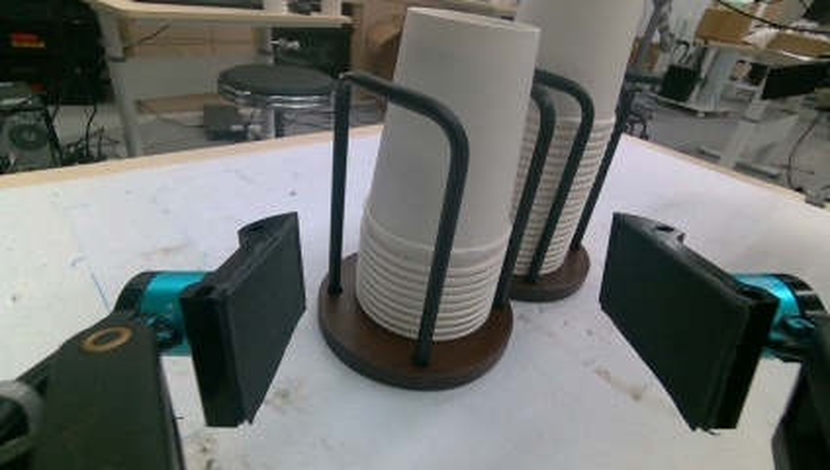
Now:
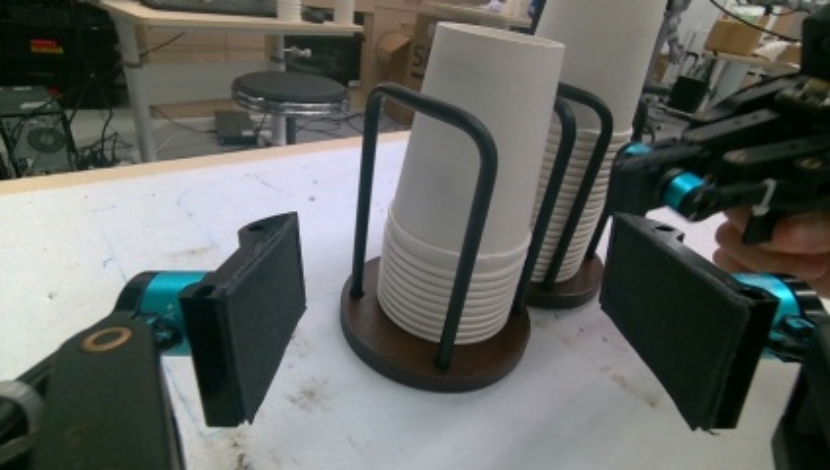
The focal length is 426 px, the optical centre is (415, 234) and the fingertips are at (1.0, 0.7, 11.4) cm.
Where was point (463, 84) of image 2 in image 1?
[435, 72]
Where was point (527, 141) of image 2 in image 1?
[504, 131]
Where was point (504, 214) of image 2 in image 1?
[481, 206]
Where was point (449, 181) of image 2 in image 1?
[422, 173]
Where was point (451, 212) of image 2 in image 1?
[425, 205]
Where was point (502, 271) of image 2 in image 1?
[482, 265]
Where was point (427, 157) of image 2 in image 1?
[400, 149]
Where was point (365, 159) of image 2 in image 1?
[336, 151]
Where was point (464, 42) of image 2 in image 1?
[435, 27]
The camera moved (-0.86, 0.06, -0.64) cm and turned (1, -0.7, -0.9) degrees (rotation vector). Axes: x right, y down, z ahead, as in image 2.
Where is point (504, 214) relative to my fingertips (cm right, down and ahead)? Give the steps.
Same point in image 1: (481, 206)
Lens distortion: small
Corrected for the turn = (481, 206) rotated by (-1, 0.7, 0.9) degrees = (487, 214)
Shift in x = 487 - 504 = -17 px
Pixels from centre = 487 - 415 = 72 px
Depth = (focal length · move right - pixels from centre · move ahead) / shift = (426 · (-0.86) - 72 · (-0.64)) / (-17) = (-366.36 - (-46.08)) / (-17) = -320.28 / (-17) = 18.8 cm
Right of the camera = (x - centre x) · depth / focal length = (504 - 415) · 18.8 / 426 = 3.9 cm
Down from the camera = (y - centre y) · depth / focal length = (214 - 234) · 18.8 / 426 = -0.9 cm
From the fingertips = (right, down, depth) - fingertips = (3.9, -0.9, 18.8) - (1.0, 0.7, 11.4) = (2.9, -1.6, 7.4) cm
Between the fingers? no
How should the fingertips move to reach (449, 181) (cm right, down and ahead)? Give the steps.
Same point in image 1: (422, 173)
Lens distortion: small
Corrected for the turn = (422, 173) rotated by (-1, 0.7, 0.9) degrees = (428, 181)
Shift in x = 428 - 449 = -21 px
Pixels from centre = 428 - 415 = 13 px
Depth = (focal length · move right - pixels from centre · move ahead) / shift = (426 · (-0.86) - 13 · (-0.64)) / (-21) = (-366.36 - (-8.32)) / (-21) = -358.04 / (-21) = 17.0 cm
Right of the camera = (x - centre x) · depth / focal length = (449 - 415) · 17.0 / 426 = 1.4 cm
Down from the camera = (y - centre y) · depth / focal length = (181 - 234) · 17.0 / 426 = -2.1 cm
From the fingertips = (right, down, depth) - fingertips = (1.4, -2.1, 17.0) - (1.0, 0.7, 11.4) = (0.4, -2.8, 5.6) cm
Between the fingers? no
